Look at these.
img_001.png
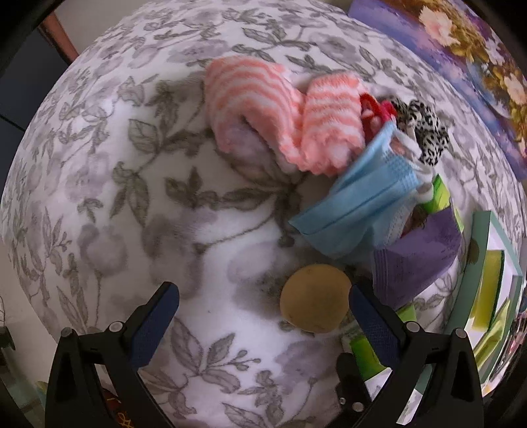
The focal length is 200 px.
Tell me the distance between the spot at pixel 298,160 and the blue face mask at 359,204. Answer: In the real scene, the spot at pixel 298,160 and the blue face mask at 359,204 are separated by 44 millimeters, point to point.
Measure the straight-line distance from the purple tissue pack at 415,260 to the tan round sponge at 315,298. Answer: The purple tissue pack at 415,260 and the tan round sponge at 315,298 are 69 millimeters apart.
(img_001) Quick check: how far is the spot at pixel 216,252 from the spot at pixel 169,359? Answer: A string stretched from the spot at pixel 216,252 to the spot at pixel 169,359 would measure 100 millimeters.
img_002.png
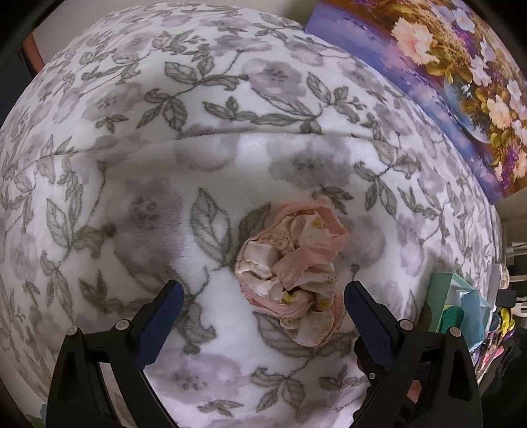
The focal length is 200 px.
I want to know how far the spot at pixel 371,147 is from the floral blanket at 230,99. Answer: The 3D distance between the spot at pixel 371,147 and the floral blanket at 230,99 comes to 131 millimeters.
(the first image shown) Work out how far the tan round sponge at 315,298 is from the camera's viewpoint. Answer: The depth of the tan round sponge at 315,298 is 121 millimeters.
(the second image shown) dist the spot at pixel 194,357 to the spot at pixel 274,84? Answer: The spot at pixel 194,357 and the spot at pixel 274,84 sit about 240 millimeters from each other.
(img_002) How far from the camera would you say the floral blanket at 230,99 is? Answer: The range from the camera to the floral blanket at 230,99 is 149 millimeters.
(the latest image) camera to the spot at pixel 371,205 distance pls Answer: The spot at pixel 371,205 is at a depth of 158 millimeters.
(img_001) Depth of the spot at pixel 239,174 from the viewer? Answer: From the lens, the spot at pixel 239,174 is about 142 millimeters away.
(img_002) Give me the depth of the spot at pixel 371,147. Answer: The depth at the spot at pixel 371,147 is 153 millimeters.
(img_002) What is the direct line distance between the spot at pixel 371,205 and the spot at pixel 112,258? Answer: Measured in 3D, the distance from the spot at pixel 371,205 to the spot at pixel 112,258 is 211 millimeters.
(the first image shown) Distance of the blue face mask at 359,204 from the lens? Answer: Looking through the camera, the blue face mask at 359,204 is about 95 millimeters away.
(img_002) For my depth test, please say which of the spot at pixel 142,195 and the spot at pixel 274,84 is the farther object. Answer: Between the spot at pixel 274,84 and the spot at pixel 142,195, the one that lies farther from the camera is the spot at pixel 274,84.
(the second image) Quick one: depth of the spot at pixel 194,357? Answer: Looking through the camera, the spot at pixel 194,357 is about 114 millimeters away.
